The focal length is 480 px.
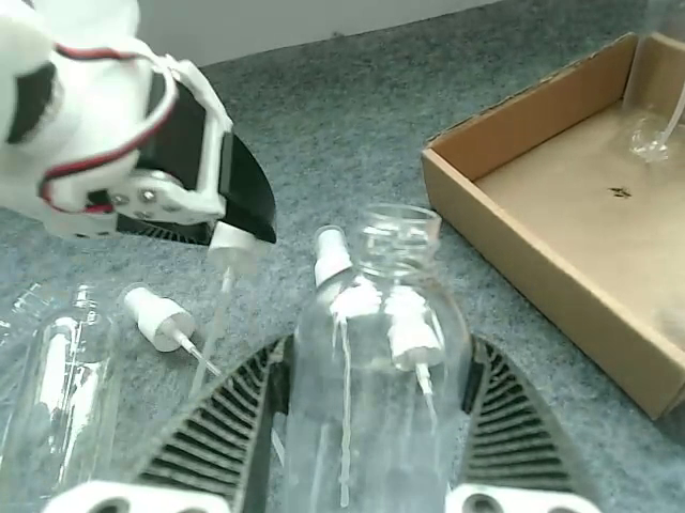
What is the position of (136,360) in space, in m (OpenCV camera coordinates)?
(-0.112, 0.053, 0.249)

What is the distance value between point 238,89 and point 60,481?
30.3 cm

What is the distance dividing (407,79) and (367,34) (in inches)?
3.23

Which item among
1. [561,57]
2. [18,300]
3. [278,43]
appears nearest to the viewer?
[18,300]

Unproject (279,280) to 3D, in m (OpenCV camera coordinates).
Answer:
(-0.041, 0.013, 0.264)

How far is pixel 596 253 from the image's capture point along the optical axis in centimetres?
23.3

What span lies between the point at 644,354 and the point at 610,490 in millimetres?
51

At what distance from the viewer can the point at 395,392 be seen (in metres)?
0.104

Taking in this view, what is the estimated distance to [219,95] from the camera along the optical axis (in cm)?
39.8

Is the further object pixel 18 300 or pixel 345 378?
pixel 18 300

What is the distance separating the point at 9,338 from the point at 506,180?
0.979 ft

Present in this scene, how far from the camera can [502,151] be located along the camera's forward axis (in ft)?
0.904

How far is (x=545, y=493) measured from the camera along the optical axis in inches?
2.96

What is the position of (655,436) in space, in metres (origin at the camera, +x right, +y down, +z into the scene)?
(0.112, 0.067, 0.180)

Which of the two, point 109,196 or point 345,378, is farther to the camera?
point 109,196

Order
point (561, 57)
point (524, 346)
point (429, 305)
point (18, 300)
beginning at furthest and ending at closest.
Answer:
point (561, 57) → point (18, 300) → point (524, 346) → point (429, 305)

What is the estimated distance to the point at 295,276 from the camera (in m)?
0.263

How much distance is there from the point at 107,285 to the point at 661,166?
1.046 ft

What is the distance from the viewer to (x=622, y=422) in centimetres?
18.6

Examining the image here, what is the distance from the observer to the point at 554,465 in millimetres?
81

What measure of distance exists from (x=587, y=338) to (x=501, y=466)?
13.2 cm

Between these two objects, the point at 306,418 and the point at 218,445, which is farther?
the point at 306,418

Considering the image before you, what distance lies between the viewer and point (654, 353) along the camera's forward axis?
16.2 centimetres
